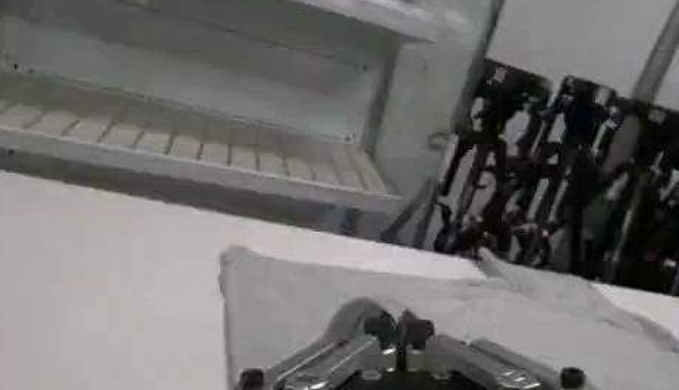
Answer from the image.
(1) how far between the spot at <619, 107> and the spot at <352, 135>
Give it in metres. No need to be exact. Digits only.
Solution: 0.8
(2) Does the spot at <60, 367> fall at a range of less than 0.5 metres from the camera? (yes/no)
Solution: yes
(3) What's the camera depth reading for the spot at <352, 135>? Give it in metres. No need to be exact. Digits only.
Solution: 1.3
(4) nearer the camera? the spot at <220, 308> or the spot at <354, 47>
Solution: spot at <220, 308>
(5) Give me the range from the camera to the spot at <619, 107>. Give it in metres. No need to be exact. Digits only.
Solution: 1.5
